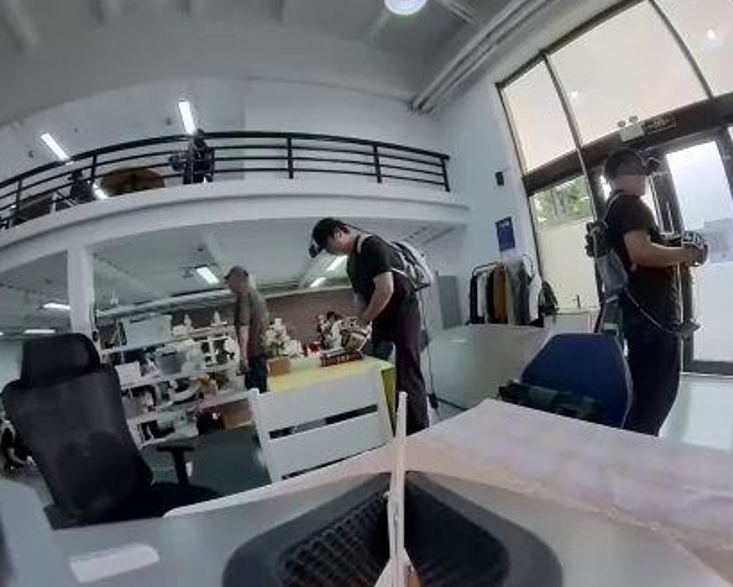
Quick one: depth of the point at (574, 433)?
The point at (574, 433) sits about 33.9 centimeters away.

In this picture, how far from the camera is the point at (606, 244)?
About 100.2 centimeters from the camera.

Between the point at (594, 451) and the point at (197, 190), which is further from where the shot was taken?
The point at (197, 190) is the more distant one.

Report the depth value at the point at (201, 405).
The depth is 278.1 centimeters.

